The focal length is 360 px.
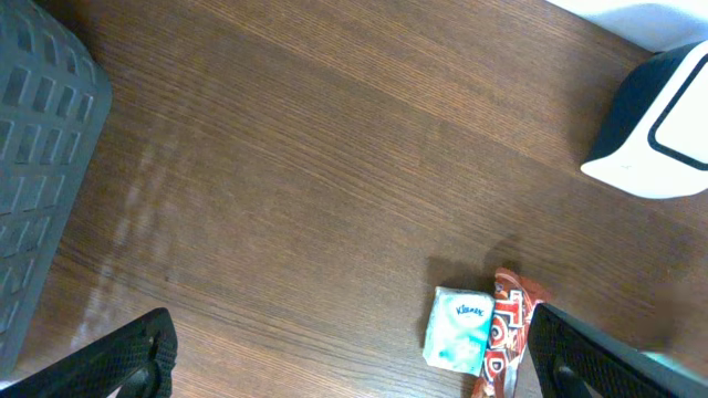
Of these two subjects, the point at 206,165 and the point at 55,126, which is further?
the point at 206,165

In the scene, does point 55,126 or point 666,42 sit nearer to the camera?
point 55,126

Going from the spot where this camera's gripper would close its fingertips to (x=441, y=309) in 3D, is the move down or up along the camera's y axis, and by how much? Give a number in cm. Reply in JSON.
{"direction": "down", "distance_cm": 6.8}

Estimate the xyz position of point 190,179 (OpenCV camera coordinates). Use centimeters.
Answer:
(-15.6, -1.9, 33.9)

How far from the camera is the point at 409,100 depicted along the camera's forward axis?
351mm

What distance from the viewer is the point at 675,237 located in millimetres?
377

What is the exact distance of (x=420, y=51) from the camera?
35.0 cm

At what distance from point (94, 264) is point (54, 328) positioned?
71 millimetres

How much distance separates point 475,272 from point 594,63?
246 mm

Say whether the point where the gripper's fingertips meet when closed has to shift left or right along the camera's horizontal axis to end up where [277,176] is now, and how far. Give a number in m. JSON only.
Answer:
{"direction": "left", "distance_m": 0.074}

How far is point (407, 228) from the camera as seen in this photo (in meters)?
0.356

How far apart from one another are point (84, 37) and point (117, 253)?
0.203 meters

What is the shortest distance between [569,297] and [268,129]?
0.351 meters

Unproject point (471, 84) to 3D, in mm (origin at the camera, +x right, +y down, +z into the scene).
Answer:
(115, -115, 355)

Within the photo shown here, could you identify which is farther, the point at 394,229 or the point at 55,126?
the point at 394,229

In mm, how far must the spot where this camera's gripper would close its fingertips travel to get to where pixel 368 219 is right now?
259

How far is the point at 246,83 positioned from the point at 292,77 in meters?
0.044

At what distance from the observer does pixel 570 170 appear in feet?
1.200

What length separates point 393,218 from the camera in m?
0.355

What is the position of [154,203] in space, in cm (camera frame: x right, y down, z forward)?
(-19.0, 0.4, 33.8)

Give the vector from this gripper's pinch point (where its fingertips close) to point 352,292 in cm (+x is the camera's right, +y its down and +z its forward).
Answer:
(-0.2, 5.7, 26.0)

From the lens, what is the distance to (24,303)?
30.7cm

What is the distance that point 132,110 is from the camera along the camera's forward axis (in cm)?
33.3

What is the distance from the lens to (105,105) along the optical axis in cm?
31.8

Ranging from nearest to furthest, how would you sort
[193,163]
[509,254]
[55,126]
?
[55,126] → [193,163] → [509,254]

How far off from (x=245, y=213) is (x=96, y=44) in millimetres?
207

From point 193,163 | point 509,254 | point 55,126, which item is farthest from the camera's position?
point 509,254
